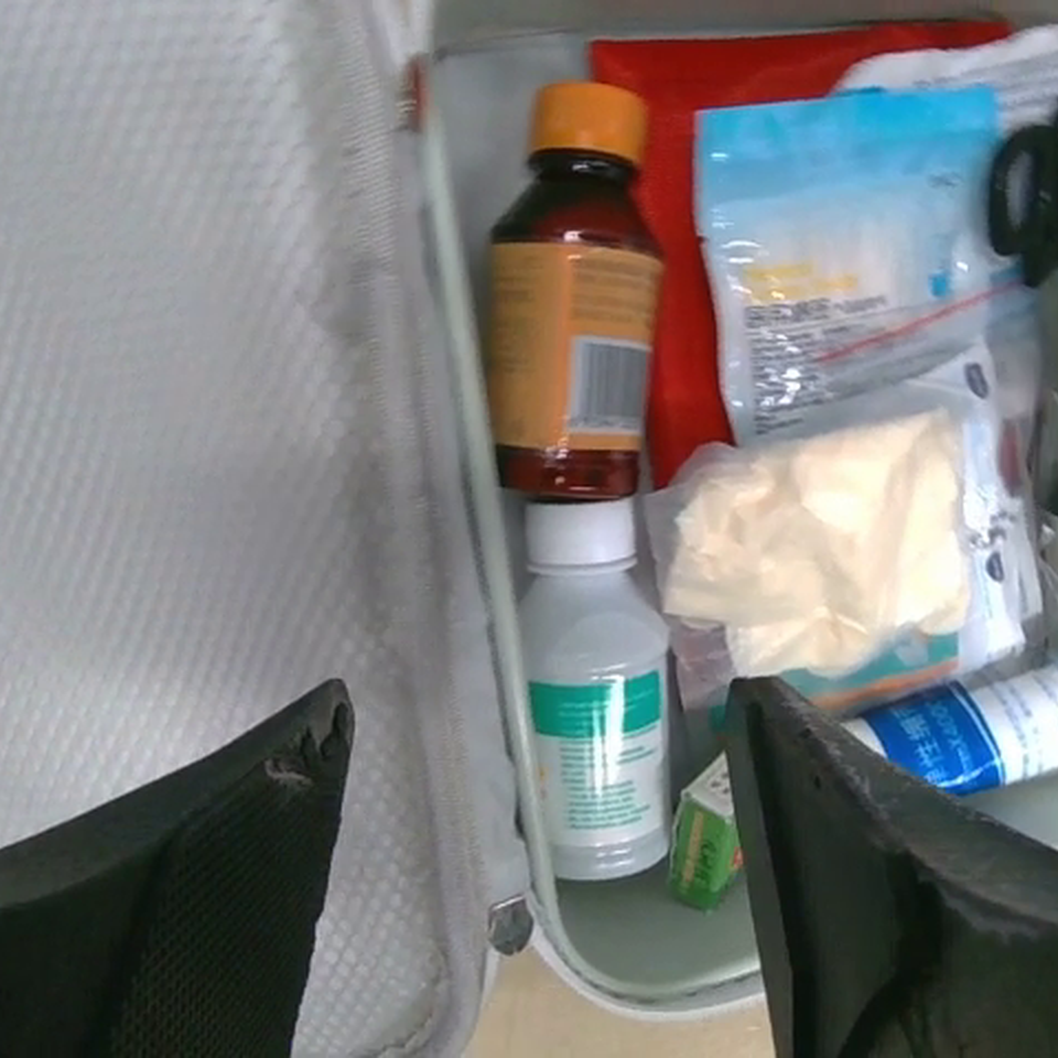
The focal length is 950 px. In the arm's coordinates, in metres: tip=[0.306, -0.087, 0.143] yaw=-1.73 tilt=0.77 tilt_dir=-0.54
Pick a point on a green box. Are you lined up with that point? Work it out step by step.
Green box: pixel (706, 847)
Where the gripper would land if it went straight down: (485, 632)
Offset right in the picture ≈ 0.065 m
Offset up in the picture ≈ -0.068 m
Picture right, in the arm's axes = (cos(yaw), sin(yaw)) = (cos(-1.73), sin(-1.73)) = (-0.159, -0.987)
Picture up, in the arm's axes = (-sin(yaw), cos(yaw)) = (0.987, -0.159)
Move = offset right · picture right + offset up · picture up = 0.065 · (-0.159, -0.987) + (-0.068) · (0.987, -0.159) = (-0.077, -0.053) m
Target = tip + move = (0.306, -0.087) + (-0.077, -0.053) = (0.229, -0.140) m
Length of the move = √((-0.077)² + (-0.053)²) = 0.093 m
Lined up (within 0.02 m)? 0.093 ≥ 0.02, so no
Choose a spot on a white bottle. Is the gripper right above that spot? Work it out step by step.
White bottle: pixel (596, 638)
Where the gripper would land if it went straight down: (485, 632)
Offset right in the picture ≈ 0.037 m
Offset up in the picture ≈ -0.012 m
Picture right, in the arm's axes = (cos(yaw), sin(yaw)) = (cos(-1.73), sin(-1.73)) = (-0.159, -0.987)
Picture up, in the arm's axes = (-sin(yaw), cos(yaw)) = (0.987, -0.159)
Move = offset right · picture right + offset up · picture up = 0.037 · (-0.159, -0.987) + (-0.012) · (0.987, -0.159) = (-0.018, -0.035) m
Target = tip + move = (0.306, -0.087) + (-0.018, -0.035) = (0.288, -0.122) m
Length of the move = √((-0.018)² + (-0.035)²) = 0.039 m
Lined up (within 0.02 m)? 0.039 ≥ 0.02, so no
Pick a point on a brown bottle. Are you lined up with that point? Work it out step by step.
Brown bottle: pixel (576, 265)
Where the gripper would land if it went straight down: (485, 632)
Offset right in the picture ≈ 0.029 m
Offset up in the picture ≈ 0.079 m
Picture right, in the arm's axes = (cos(yaw), sin(yaw)) = (cos(-1.73), sin(-1.73)) = (-0.159, -0.987)
Picture up, in the arm's axes = (-sin(yaw), cos(yaw)) = (0.987, -0.159)
Move = offset right · picture right + offset up · picture up = 0.029 · (-0.159, -0.987) + 0.079 · (0.987, -0.159) = (0.073, -0.041) m
Target = tip + move = (0.306, -0.087) + (0.073, -0.041) = (0.379, -0.128) m
Length of the move = √(0.073² + (-0.041)²) = 0.084 m
Lined up (within 0.02 m)? 0.084 ≥ 0.02, so no
